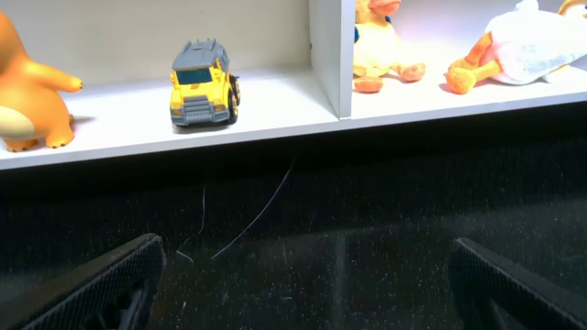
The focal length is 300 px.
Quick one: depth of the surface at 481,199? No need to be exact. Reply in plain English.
It's about 32 cm away.
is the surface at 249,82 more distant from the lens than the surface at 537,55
Yes.
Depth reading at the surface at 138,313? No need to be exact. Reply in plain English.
I'd estimate 9 cm.
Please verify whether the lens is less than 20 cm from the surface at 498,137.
No.
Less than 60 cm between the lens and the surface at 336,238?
Yes.
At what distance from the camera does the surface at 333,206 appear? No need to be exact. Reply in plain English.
Somewhere near 33 cm.
